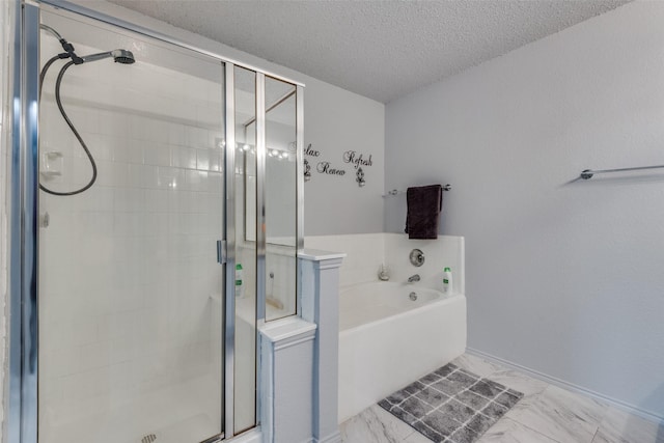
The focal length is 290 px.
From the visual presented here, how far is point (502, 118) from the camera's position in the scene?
2121 millimetres

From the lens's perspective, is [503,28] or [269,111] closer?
[269,111]

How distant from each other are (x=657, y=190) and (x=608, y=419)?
4.15 feet

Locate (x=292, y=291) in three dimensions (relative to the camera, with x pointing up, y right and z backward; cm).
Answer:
(-34, -20, -141)

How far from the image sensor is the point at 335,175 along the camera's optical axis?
2.63 meters

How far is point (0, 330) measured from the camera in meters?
0.67

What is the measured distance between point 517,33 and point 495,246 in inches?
56.8

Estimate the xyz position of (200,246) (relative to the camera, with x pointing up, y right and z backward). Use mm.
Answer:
(-161, -851, -1861)

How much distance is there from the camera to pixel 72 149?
4.89 feet

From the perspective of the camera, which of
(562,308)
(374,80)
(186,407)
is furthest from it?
(374,80)

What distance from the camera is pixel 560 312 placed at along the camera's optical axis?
1.85 metres

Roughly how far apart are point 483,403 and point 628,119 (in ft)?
5.96

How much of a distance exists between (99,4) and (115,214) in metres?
1.17

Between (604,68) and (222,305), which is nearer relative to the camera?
(222,305)

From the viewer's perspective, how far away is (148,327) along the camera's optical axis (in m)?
1.76

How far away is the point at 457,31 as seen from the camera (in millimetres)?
1844

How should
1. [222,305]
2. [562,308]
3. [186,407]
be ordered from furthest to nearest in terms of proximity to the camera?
1. [562,308]
2. [186,407]
3. [222,305]

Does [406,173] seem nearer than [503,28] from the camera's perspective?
No

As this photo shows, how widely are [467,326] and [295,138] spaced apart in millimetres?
2008

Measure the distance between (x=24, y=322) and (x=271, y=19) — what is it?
1.84 m

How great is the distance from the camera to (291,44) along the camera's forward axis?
199 centimetres

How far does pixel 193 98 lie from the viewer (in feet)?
6.22

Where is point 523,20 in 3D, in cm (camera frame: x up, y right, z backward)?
(122, 116, -174)
